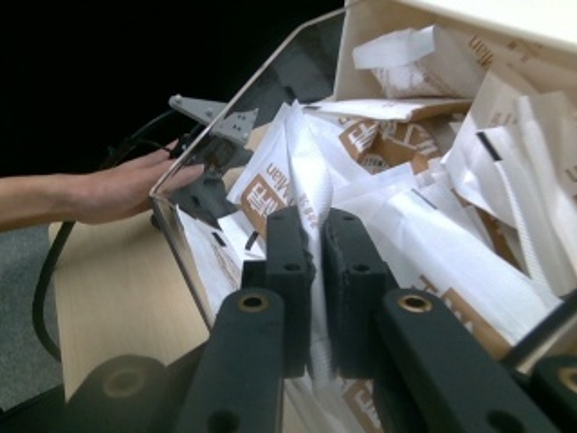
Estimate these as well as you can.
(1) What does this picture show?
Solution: A black two-fingered gripper holds a white packet with brown printing above a bin of similar packets, while a person's hand touches the bin's clear side.
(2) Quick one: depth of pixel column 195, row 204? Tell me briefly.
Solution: Estimated at 18.1 cm.
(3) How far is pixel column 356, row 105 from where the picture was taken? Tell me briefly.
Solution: Close to 15.2 cm.
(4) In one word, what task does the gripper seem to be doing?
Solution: Picking
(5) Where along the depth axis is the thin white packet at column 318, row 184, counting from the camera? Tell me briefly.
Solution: 11.6 cm from the camera.
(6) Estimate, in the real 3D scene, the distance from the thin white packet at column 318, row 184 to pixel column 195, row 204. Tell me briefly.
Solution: About 8.3 cm, straight-line.
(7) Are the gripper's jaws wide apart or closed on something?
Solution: Closed on something
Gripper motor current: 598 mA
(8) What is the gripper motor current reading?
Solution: 598 mA
